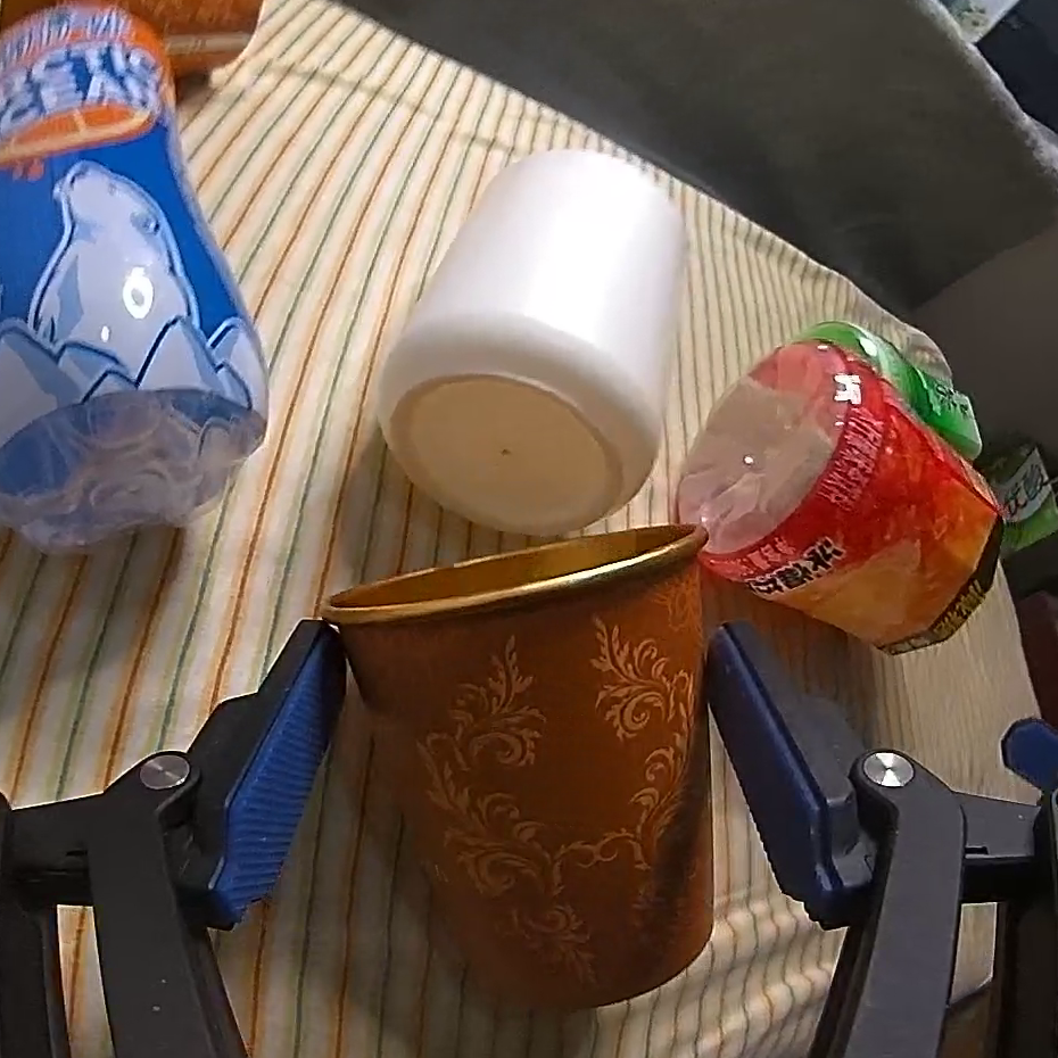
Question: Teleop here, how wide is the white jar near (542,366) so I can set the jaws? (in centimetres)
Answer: 6.5 centimeters.

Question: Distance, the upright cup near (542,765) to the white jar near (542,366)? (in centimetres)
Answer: 8.1 centimeters.

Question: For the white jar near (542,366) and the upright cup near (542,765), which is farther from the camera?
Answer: The white jar.

